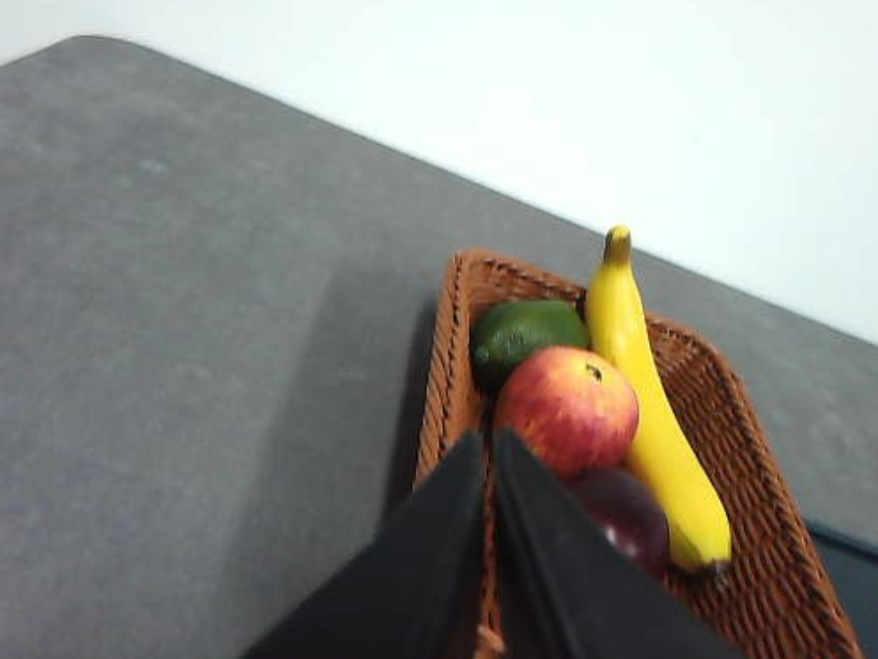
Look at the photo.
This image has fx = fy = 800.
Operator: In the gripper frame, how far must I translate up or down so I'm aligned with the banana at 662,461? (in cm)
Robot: down 17.1 cm
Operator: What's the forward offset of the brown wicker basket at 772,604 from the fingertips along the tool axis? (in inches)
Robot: 7.1 in
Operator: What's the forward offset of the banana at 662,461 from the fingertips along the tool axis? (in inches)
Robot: 9.7 in
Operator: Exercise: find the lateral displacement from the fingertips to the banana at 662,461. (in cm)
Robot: right 8.8 cm
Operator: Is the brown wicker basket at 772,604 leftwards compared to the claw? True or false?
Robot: false
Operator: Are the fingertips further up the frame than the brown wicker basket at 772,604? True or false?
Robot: true
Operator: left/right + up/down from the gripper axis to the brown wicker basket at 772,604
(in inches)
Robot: right 5.0 in; down 7.9 in
